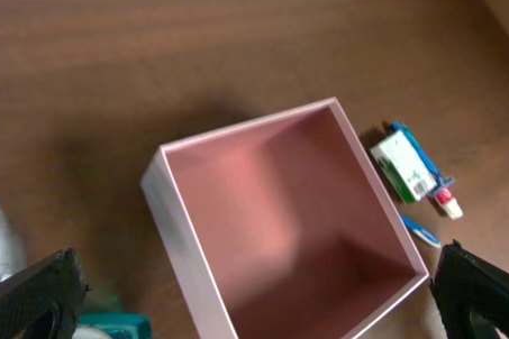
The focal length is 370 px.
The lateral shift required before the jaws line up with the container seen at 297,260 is 4 centimeters to the right.
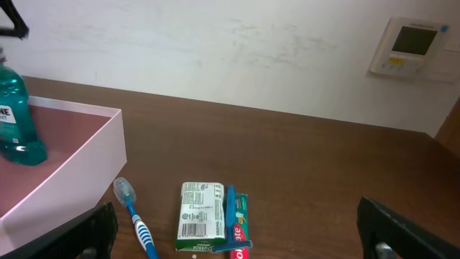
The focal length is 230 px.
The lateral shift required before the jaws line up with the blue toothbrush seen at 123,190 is 13 centimeters to the left.
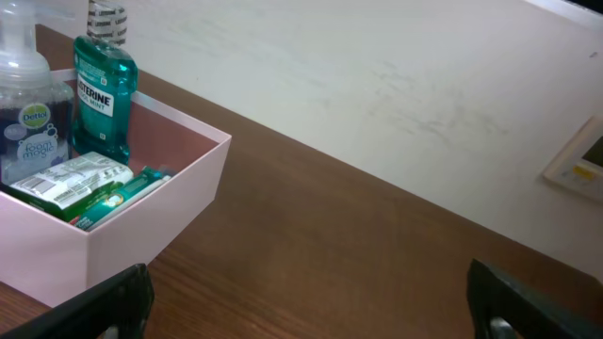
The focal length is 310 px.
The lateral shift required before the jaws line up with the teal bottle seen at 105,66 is 19 centimeters to the left.
